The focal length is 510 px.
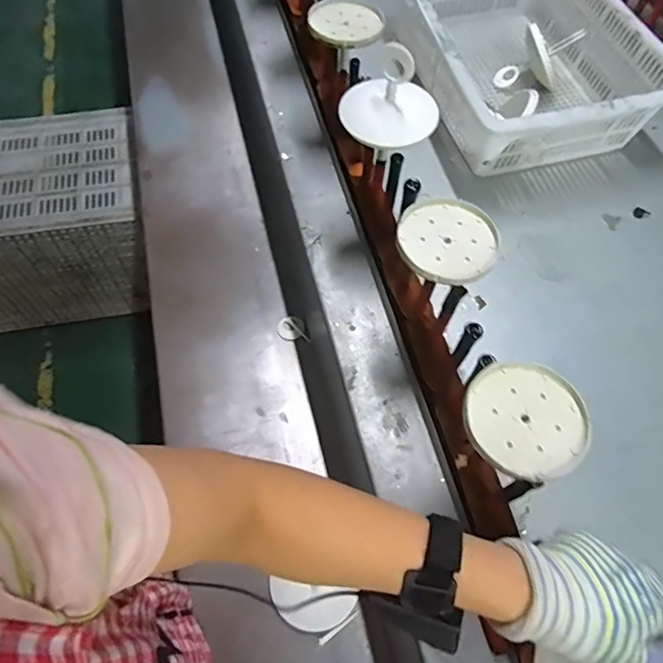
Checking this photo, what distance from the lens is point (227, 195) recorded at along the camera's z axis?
3.565 ft

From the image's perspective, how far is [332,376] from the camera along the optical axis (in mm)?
870

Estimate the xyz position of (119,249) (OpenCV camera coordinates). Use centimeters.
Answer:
(-57.8, -22.3, 139.9)

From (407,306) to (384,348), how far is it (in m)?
0.067

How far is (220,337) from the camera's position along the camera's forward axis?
0.912 metres

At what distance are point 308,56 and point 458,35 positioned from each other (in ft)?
1.080

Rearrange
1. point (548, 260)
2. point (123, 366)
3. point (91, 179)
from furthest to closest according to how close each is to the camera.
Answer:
point (123, 366)
point (91, 179)
point (548, 260)

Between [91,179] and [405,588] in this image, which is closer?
[405,588]

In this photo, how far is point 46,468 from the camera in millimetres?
217

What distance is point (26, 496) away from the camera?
193mm

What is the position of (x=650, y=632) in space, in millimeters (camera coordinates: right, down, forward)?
(213, 201, 342)

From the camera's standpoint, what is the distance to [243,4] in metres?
1.097

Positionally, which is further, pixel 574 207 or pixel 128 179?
pixel 128 179

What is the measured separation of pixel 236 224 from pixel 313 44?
1.225ft

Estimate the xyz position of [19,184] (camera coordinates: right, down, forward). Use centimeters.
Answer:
(-80.0, -37.7, 131.4)

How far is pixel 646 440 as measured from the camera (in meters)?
0.682

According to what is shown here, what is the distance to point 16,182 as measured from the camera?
51.84 inches

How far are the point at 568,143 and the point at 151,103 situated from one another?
0.895 meters

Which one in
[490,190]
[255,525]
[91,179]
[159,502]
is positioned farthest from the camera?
[91,179]

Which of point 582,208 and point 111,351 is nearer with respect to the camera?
point 582,208

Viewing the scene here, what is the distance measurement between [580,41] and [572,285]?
511 millimetres

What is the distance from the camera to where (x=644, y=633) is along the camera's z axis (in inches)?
13.37

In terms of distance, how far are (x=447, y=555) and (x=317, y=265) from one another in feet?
1.651
